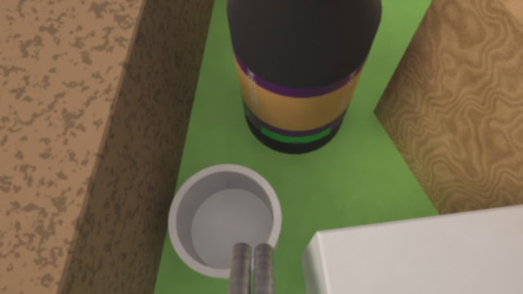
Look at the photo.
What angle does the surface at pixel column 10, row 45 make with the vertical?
90 degrees
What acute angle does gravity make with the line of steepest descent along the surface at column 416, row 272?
90 degrees
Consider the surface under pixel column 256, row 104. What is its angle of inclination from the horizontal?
90 degrees
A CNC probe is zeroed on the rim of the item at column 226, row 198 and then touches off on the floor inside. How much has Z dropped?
3 centimeters
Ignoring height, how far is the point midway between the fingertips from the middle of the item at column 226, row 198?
2 centimeters
